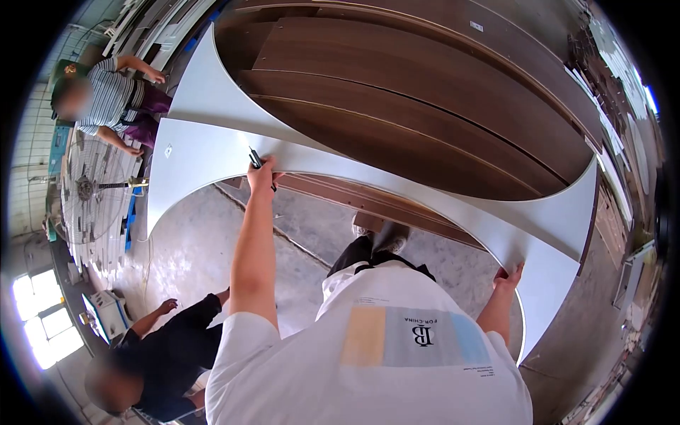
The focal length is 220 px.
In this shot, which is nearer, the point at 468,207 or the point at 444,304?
the point at 444,304

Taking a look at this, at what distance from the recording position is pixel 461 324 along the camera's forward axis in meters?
0.25

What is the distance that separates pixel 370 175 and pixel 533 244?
595mm

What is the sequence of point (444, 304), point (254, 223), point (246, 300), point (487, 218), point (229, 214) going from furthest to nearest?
point (229, 214), point (487, 218), point (254, 223), point (246, 300), point (444, 304)

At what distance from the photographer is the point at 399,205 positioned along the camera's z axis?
0.63m

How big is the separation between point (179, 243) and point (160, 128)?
4.810 feet

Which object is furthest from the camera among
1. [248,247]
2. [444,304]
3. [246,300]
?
[248,247]

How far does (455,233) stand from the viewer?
619mm

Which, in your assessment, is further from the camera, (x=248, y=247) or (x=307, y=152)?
(x=307, y=152)

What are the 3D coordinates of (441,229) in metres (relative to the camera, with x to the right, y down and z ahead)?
(0.318, 0.043, 0.629)

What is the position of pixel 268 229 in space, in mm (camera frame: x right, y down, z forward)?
(-171, 32, 497)

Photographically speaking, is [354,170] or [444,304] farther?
[354,170]

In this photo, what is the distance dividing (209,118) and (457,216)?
858mm

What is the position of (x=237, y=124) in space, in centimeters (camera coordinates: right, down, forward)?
(-32.1, -28.7, 58.5)

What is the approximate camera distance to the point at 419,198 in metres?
0.57

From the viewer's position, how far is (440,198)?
55.3 centimetres

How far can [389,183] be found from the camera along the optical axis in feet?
1.89

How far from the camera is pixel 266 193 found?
1.766ft

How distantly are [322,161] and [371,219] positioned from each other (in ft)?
1.01

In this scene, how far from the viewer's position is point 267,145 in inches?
22.83

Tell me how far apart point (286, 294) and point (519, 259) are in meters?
1.52

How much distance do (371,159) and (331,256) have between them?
3.545 ft

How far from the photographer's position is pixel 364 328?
0.25 m
